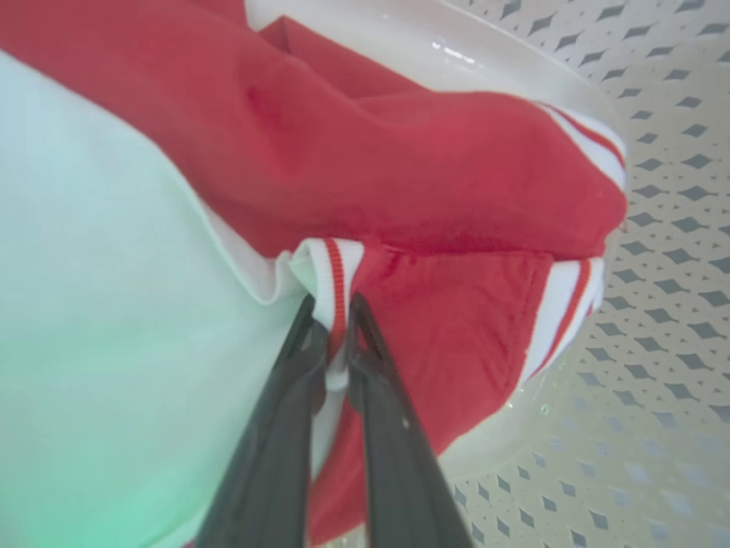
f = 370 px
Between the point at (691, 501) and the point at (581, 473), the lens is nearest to the point at (691, 501).
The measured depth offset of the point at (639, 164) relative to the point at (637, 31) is 0.025m.
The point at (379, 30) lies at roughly 0.143m from the camera.
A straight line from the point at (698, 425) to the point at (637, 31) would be 0.138m long.
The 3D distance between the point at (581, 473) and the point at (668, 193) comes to 0.116m.
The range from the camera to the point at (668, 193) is 0.147m.
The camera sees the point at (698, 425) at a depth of 0.129m.
